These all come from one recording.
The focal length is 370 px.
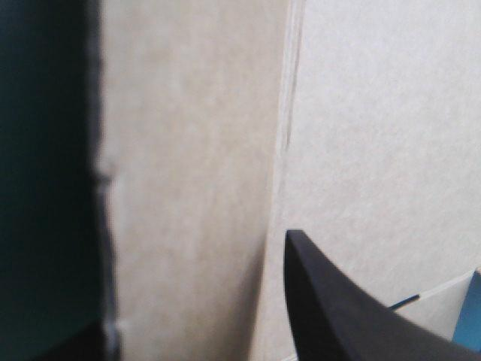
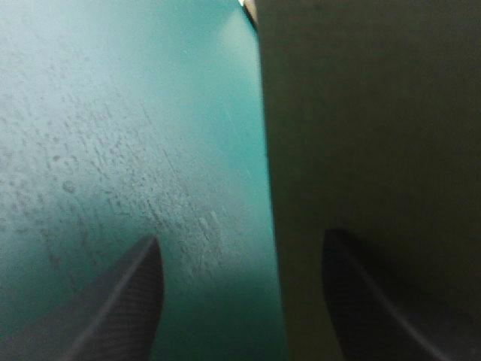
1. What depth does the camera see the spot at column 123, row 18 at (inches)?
16.2 inches.
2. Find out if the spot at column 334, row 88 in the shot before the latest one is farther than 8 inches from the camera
Nope.
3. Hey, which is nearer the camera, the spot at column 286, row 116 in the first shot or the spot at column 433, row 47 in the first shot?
The spot at column 286, row 116 in the first shot.
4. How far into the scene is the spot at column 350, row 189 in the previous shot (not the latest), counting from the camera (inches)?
7.0 inches.
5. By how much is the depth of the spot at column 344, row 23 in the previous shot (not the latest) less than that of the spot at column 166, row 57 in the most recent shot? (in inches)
12.0 inches.
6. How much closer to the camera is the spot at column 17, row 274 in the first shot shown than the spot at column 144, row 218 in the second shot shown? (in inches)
8.1 inches.
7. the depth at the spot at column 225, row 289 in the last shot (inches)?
14.0 inches.
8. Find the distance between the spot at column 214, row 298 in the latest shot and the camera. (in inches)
13.3 inches.
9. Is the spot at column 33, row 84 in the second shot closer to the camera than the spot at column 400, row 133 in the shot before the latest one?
Nope.
